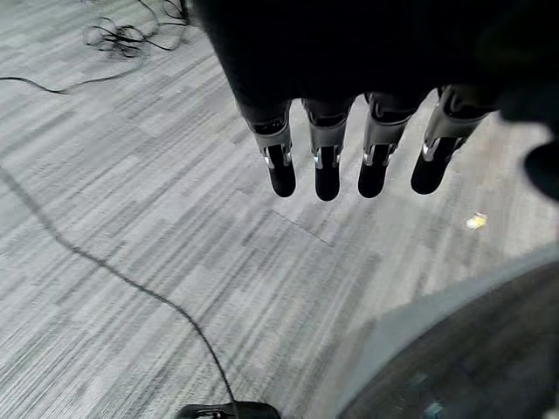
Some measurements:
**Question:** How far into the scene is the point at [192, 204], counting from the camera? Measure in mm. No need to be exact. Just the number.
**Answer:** 688

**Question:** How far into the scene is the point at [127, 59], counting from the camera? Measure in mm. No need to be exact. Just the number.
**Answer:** 1002

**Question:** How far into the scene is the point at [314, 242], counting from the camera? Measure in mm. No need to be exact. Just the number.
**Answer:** 688

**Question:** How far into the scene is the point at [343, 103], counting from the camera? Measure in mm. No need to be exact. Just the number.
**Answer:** 70

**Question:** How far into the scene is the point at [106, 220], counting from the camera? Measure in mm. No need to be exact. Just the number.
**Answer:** 630

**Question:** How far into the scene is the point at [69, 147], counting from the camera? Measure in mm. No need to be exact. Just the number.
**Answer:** 757

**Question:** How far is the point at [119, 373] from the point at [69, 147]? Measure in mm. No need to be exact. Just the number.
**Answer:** 627

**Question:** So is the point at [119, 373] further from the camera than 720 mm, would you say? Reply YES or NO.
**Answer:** NO.

